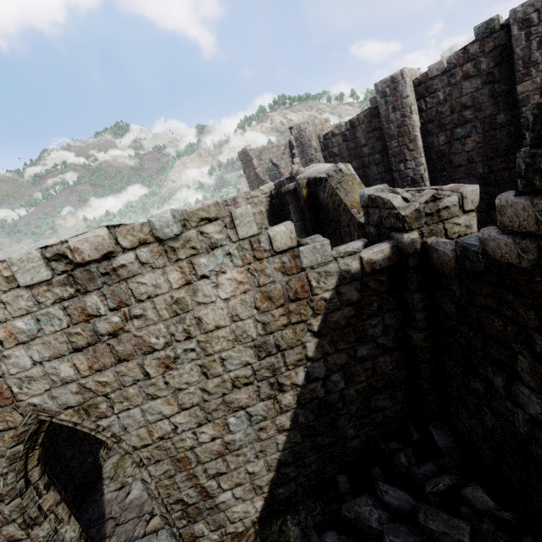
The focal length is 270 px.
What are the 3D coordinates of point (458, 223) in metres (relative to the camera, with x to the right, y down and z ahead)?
(3.06, -0.78, 4.42)

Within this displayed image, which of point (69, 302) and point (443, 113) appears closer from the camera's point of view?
point (69, 302)

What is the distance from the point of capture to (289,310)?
468 centimetres

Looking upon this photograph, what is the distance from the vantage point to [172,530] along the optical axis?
17.4 feet

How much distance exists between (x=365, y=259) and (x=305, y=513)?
5.28 m

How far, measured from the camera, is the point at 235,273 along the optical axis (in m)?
4.43

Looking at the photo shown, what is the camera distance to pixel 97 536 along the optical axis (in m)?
6.45

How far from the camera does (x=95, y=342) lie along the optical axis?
14.0 feet

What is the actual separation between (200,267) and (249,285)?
847mm

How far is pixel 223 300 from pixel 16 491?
474cm

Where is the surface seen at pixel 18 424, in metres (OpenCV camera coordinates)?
(-4.04, 2.46, 4.33)

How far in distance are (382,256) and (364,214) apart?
119 centimetres

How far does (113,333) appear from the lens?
14.1 feet

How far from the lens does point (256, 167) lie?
2345cm

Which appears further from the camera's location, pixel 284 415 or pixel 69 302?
pixel 284 415

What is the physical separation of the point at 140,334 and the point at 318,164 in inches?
304

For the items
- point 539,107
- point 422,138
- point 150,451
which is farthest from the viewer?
point 422,138

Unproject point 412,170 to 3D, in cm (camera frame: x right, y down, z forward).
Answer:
(598, -423, 1142)

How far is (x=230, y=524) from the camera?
5574mm

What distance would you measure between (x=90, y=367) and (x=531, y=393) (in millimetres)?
6169

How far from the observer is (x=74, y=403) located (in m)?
4.42

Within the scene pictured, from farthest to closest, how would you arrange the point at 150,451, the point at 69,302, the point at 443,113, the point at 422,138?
the point at 422,138 > the point at 443,113 > the point at 150,451 > the point at 69,302

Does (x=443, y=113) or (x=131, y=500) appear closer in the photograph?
(x=131, y=500)
